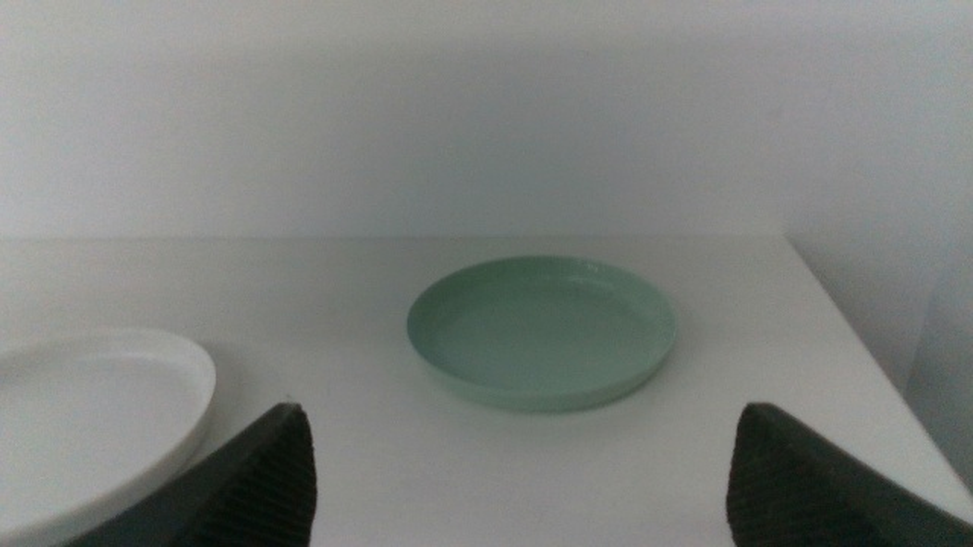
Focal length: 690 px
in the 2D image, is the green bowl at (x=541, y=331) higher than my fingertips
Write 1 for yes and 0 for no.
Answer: 1
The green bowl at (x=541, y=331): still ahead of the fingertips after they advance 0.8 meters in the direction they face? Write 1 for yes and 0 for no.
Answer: 0
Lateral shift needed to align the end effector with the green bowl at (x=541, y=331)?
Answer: 0.034 meters right
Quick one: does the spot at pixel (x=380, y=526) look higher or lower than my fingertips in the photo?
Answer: lower
